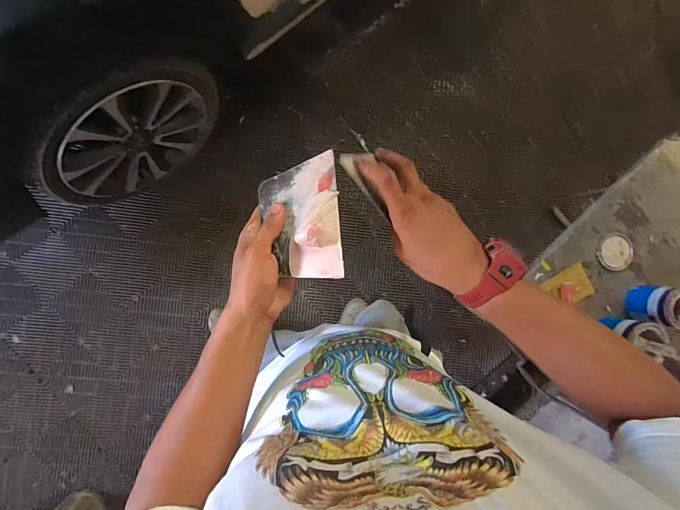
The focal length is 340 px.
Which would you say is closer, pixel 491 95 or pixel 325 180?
pixel 325 180

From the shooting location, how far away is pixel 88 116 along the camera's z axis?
3.112 ft

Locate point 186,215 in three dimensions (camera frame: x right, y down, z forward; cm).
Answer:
(-63.8, -16.2, 146.2)

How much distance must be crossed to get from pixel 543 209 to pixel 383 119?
83.6 centimetres

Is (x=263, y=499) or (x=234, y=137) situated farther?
(x=234, y=137)

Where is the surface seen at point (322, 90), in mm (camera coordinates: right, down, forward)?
(-75, -707, 1521)

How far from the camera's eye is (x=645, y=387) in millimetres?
304

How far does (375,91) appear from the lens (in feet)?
5.057

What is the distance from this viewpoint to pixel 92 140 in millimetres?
1019

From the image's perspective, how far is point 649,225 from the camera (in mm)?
933

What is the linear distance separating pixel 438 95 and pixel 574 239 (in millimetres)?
940

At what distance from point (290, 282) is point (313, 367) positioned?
0.106m

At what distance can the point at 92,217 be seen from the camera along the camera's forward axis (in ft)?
4.691

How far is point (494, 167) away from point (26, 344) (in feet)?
6.957

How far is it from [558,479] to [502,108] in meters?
1.669

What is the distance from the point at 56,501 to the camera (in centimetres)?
135.3

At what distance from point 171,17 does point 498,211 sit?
1493 mm

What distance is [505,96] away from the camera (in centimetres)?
156.7

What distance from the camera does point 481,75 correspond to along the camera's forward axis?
157.9 cm

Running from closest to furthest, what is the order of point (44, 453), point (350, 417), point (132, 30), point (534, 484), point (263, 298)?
point (534, 484)
point (350, 417)
point (263, 298)
point (132, 30)
point (44, 453)

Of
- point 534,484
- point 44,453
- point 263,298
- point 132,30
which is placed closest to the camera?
point 534,484

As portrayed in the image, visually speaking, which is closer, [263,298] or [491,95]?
[263,298]

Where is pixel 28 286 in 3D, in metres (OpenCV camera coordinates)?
(-1.243, 0.130, 1.412)
